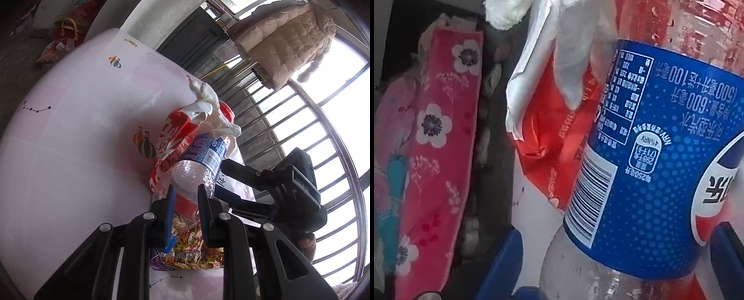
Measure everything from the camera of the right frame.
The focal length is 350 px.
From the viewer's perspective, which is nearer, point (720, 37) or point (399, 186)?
point (720, 37)

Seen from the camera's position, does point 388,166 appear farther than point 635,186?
Yes

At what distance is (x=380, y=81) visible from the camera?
10.150ft

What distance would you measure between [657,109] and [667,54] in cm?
1.8

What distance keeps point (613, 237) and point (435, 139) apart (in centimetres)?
206.4

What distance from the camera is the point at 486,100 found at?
2.304 metres

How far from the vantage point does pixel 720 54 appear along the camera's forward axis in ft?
0.323

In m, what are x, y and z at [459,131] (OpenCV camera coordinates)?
(-0.613, -0.115, 2.102)

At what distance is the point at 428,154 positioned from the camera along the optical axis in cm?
199.0

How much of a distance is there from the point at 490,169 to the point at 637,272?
2145mm

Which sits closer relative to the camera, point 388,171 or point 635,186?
point 635,186

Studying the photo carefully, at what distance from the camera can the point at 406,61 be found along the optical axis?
2.774 meters

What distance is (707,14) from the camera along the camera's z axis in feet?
0.318

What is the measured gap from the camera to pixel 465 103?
7.079 ft

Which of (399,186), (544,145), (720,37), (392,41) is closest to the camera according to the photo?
(720,37)

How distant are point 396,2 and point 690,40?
254.1cm

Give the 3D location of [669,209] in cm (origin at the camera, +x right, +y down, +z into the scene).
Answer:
(3.6, 2.0, 11.0)

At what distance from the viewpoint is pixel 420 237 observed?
1.870m

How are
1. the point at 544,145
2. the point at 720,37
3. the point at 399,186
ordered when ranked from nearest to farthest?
the point at 720,37
the point at 544,145
the point at 399,186

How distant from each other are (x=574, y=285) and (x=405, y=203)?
202.1 centimetres

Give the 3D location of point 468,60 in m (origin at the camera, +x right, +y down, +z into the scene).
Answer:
(-0.607, -0.582, 2.221)

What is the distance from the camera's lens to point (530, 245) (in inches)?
13.07

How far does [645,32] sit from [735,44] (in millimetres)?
29
